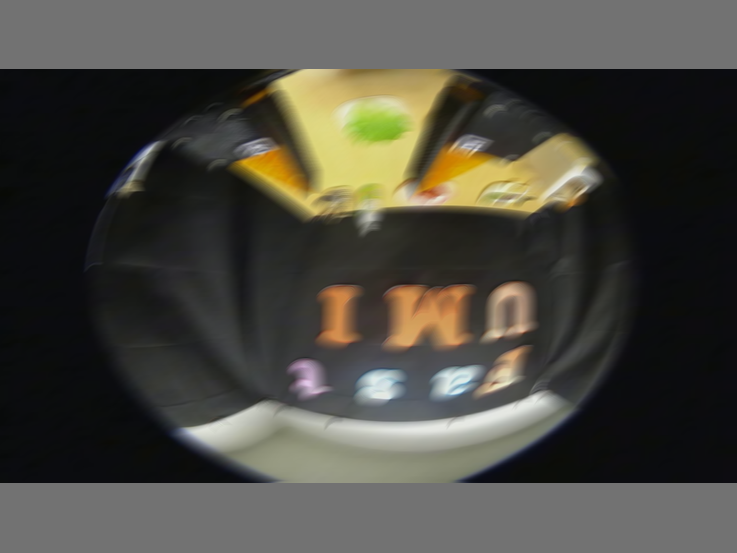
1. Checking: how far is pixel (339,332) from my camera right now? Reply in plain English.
The image puts pixel (339,332) at a depth of 83.8 cm.
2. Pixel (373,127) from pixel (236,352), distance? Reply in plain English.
The actual distance between pixel (373,127) and pixel (236,352) is close to 120.1 cm.
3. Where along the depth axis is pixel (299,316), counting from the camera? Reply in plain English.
The estimated depth of pixel (299,316) from the camera is 86.5 cm.
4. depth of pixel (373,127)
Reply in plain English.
Looking through the camera, pixel (373,127) is about 30.0 cm away.
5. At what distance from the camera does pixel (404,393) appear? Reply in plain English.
Pixel (404,393) appears at a camera distance of 74.7 cm.
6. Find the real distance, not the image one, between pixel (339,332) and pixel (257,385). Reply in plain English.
The segment joining pixel (339,332) and pixel (257,385) has a length of 71.9 cm.
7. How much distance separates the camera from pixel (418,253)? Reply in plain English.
The camera sees pixel (418,253) at a depth of 84.9 cm.
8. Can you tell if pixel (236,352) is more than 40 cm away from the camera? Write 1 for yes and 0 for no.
1
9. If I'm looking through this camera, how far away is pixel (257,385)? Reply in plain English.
Pixel (257,385) has a depth from the camera of 79.8 cm.
